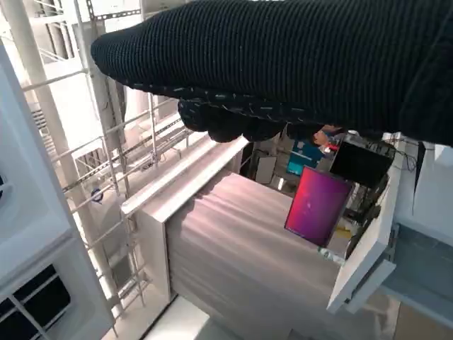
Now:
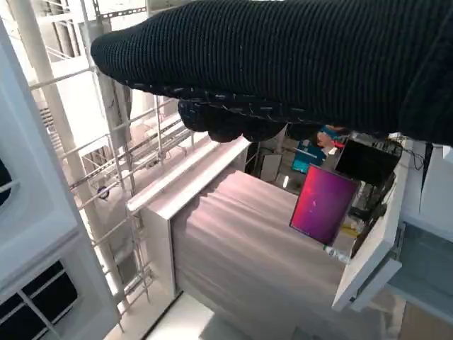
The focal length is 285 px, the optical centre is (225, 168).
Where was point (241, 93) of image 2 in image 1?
on the gripper
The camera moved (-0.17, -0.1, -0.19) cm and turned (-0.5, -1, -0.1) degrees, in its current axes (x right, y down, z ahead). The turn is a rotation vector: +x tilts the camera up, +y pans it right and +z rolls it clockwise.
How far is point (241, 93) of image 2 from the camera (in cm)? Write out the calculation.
Match in image 1: it moves with the camera, so can't triangulate
Depth ≈ 7.2 cm
